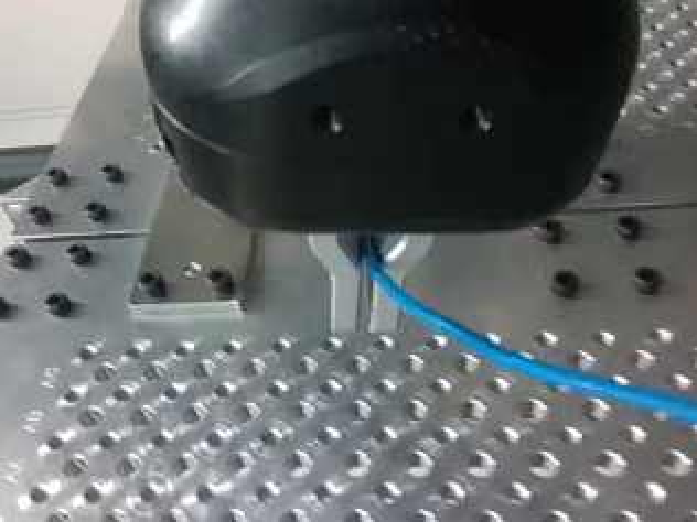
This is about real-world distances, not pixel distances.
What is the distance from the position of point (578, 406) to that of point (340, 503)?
8.8cm

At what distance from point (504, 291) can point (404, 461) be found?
8.4 cm

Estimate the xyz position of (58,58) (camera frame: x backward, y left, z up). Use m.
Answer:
(-1.558, 0.678, 0.474)

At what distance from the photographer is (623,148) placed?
0.33 m

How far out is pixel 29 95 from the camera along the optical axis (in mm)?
1632

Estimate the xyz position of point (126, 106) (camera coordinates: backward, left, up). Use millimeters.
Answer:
(-397, 132, 92)

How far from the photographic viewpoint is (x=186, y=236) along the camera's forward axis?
0.30 meters

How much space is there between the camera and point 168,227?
1.014 ft

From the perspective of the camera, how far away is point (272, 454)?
0.23 m

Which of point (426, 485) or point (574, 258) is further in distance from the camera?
point (574, 258)

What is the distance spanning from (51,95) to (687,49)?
5.174 feet

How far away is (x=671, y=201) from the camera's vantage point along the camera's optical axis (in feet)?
0.98

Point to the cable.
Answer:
(550, 379)

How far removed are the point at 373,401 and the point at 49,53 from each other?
5.177 ft

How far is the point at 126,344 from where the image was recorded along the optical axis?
0.27m

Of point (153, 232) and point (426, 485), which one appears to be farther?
point (153, 232)

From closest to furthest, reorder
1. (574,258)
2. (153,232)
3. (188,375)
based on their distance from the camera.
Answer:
(188,375)
(574,258)
(153,232)

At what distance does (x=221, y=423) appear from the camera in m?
0.24
